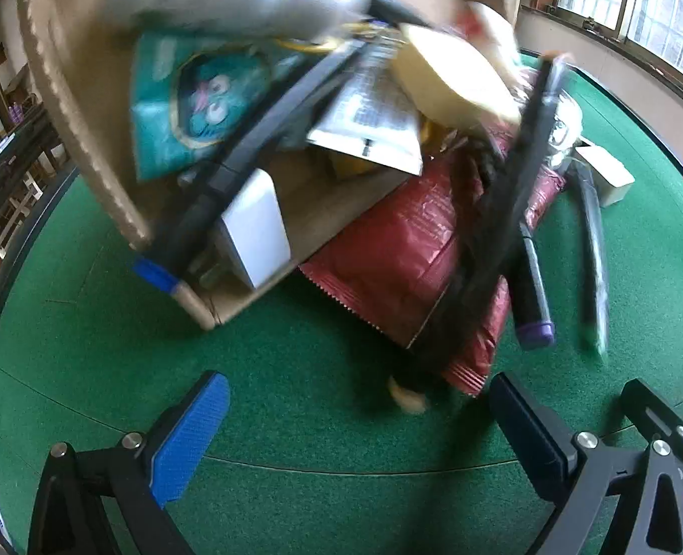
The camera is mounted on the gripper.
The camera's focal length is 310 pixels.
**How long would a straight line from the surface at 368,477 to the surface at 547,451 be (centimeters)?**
6.5 cm

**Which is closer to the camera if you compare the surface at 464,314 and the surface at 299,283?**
the surface at 464,314

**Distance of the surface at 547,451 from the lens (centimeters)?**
5.8 cm

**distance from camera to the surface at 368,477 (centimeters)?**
9.6 cm

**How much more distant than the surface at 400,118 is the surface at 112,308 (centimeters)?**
3.9 cm

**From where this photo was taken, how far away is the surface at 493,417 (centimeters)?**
10.2 cm

